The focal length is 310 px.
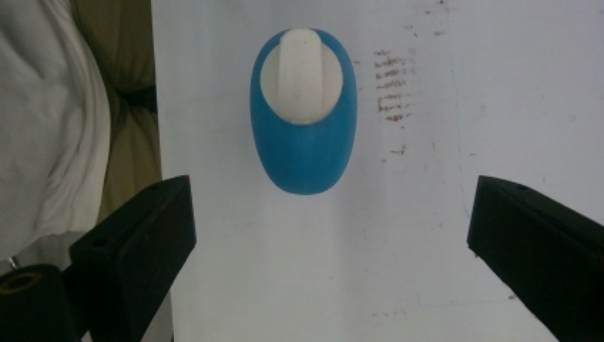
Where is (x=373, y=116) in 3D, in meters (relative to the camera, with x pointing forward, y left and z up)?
(0.310, -0.073, 0.054)

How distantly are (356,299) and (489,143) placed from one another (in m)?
0.205

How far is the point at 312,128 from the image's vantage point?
0.459ft

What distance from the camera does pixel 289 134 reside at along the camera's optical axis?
5.57 inches

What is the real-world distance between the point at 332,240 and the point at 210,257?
127 millimetres

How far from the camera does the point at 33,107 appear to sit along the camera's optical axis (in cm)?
34.4

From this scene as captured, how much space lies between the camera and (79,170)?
39.9cm

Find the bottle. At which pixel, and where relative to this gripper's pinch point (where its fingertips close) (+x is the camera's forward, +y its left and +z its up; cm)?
(302,128), offset (2.7, 0.8, 2.5)

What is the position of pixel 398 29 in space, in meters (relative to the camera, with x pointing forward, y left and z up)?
(0.309, -0.097, 0.142)

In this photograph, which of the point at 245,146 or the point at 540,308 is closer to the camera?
the point at 540,308

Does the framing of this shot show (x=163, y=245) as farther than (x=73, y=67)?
No

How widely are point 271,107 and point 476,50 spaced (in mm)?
276

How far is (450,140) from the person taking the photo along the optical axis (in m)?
0.308

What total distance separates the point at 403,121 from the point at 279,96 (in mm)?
222

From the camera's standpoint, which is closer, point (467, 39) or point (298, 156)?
point (298, 156)

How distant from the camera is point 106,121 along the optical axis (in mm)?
425

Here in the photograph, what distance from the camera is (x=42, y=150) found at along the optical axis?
362 mm

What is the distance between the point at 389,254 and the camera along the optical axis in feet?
1.017
